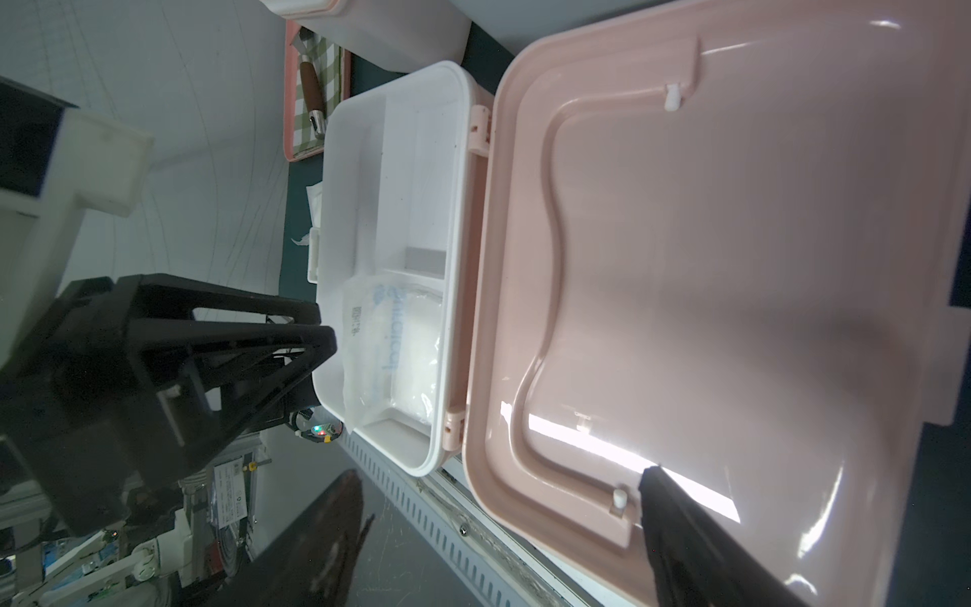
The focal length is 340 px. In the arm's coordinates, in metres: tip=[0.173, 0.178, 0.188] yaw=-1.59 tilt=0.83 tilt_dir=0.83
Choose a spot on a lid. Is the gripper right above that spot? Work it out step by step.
Lid: at (730, 161)
Spot straight below the gripper: (611, 420)
Offset right in the picture ≈ 0.049 m
Offset up in the picture ≈ 0.105 m
Picture right, in the arm's axes = (cos(yaw), sin(yaw)) = (cos(-1.59), sin(-1.59)) = (-0.019, -1.000)
Picture up, in the arm's axes = (-sin(yaw), cos(yaw)) = (1.000, -0.019)
Move = offset right × picture right + offset up × picture up = 0.049 × (-0.019, -1.000) + 0.105 × (1.000, -0.019) = (0.104, -0.051) m
New position = tip + move = (0.173, 0.178) + (0.104, -0.051) = (0.277, 0.127) m
Length of the move = √(0.104² + (-0.051)²) = 0.116 m
Lined up (within 0.02 m)? 0.116 ≥ 0.02, so no
